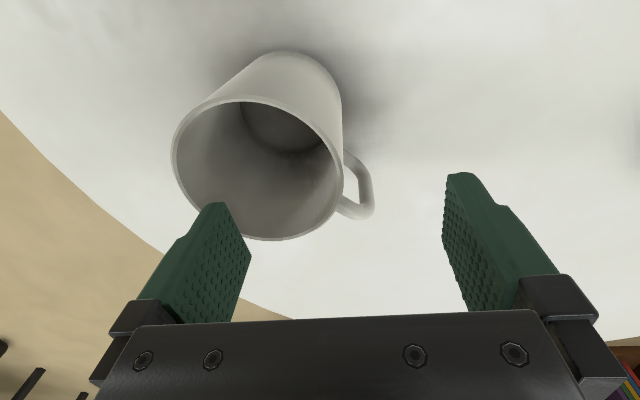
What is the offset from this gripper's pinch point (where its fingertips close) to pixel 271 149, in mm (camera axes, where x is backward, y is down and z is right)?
(-121, -55, -50)

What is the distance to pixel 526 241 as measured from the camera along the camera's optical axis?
0.079 metres

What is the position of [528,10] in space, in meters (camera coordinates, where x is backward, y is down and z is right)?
(-0.181, -0.122, 0.134)

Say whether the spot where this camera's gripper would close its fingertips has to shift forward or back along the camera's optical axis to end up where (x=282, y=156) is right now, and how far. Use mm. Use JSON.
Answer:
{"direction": "forward", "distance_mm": 118}

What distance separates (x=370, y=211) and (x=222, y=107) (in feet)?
0.398

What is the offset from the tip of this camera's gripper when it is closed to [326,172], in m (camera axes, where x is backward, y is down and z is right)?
(-0.067, -0.029, -0.003)

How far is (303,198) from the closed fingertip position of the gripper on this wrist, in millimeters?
69

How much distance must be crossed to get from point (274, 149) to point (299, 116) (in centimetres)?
13.4

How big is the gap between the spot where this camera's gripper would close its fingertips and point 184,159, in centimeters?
8.9

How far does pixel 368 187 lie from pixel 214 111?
0.114m

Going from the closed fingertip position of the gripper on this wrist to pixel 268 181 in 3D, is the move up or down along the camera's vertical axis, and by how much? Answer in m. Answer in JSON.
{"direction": "up", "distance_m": 0.024}

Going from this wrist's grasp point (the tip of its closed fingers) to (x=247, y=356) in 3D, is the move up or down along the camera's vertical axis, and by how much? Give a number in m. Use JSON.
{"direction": "down", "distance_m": 0.025}

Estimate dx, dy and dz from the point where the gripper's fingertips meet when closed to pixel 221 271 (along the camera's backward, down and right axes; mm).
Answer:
(12, 20, -49)

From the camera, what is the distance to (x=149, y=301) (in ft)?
0.284

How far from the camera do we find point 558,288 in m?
0.065

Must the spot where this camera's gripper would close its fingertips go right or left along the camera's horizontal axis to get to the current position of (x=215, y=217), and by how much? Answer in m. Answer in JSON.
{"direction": "left", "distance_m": 0.051}

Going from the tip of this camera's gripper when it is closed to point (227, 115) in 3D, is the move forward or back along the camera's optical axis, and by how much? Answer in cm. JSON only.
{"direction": "forward", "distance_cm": 7.6}

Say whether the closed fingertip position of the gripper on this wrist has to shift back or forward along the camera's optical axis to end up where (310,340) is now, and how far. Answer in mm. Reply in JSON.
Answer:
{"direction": "back", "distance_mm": 69}

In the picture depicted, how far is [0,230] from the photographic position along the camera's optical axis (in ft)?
4.789

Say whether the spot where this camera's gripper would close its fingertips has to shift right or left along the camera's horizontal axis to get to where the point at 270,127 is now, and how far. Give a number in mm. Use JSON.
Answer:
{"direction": "left", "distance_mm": 49}
